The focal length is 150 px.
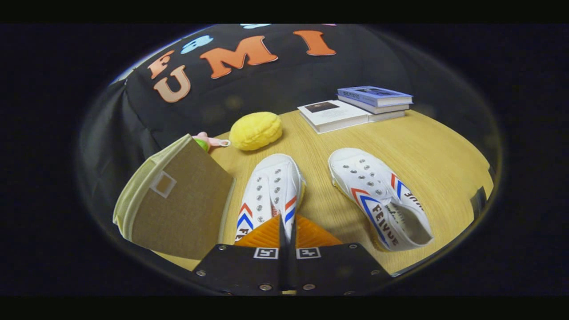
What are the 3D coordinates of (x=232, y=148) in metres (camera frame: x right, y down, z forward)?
(-0.193, -0.067, 0.466)

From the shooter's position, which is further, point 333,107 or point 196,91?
point 196,91

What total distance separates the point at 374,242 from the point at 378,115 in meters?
0.397

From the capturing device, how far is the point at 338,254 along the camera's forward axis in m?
0.064

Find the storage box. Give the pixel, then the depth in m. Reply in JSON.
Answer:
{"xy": [177, 202], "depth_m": 0.147}

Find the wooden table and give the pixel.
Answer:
(426, 146)

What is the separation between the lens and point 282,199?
0.149 meters

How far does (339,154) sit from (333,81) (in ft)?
2.129

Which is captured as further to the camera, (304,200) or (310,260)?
(304,200)

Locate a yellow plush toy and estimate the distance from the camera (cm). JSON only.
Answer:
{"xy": [255, 130], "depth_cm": 35.0}

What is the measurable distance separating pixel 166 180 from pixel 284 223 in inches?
6.30

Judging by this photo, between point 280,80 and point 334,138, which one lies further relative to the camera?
point 280,80

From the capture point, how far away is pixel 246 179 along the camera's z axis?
311 millimetres

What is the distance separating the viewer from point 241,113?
28.26 inches

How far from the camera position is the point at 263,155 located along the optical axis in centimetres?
37.3

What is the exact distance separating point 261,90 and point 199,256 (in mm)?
778

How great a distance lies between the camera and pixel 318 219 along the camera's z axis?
0.188m

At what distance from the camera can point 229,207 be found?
0.254 m

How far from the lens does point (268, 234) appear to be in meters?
0.099

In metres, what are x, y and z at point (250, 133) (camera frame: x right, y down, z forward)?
(-0.099, -0.094, 0.349)
